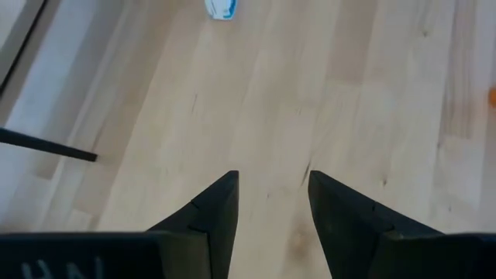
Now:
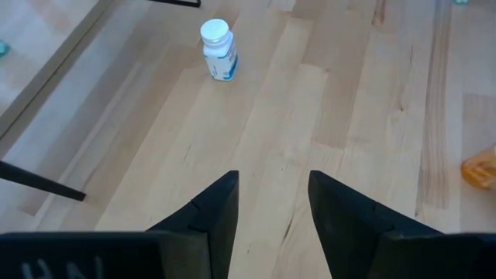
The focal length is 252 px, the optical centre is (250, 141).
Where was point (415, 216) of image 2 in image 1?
[437, 149]
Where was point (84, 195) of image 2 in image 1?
[95, 156]
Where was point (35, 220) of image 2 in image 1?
[52, 185]
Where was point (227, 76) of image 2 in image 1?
[227, 14]
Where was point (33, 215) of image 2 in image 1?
[49, 179]
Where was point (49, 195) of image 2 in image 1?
[61, 158]
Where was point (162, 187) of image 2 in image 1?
[173, 140]
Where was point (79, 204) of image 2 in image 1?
[92, 165]
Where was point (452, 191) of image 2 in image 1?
[477, 120]
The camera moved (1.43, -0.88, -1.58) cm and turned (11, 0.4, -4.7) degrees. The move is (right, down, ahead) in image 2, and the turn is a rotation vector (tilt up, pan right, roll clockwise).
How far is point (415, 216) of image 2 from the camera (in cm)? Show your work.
Same point in image 1: (437, 149)
Lens distortion: small
With the camera's turn undone = (437, 149) rotated by (-11, -0.4, 4.7) degrees = (437, 214)
Shift in x = 437 - 415 = 22 px
Pixels from centre = 437 - 250 = 187 px
Depth = (focal length * move right - pixels from centre * move ahead) / shift = (252 * 1.43 - 187 * (-1.58)) / 22 = (360.36 - (-295.46)) / 22 = 655.82 / 22 = 29.8 cm
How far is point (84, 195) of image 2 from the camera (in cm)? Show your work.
Same point in image 1: (95, 156)
Lens distortion: small
With the camera's turn undone = (95, 156) rotated by (-11, -0.4, 4.7) degrees = (86, 192)
Shift in y = 192 - 195 = -3 px, too small to triangulate
Depth ~ 35.0 cm
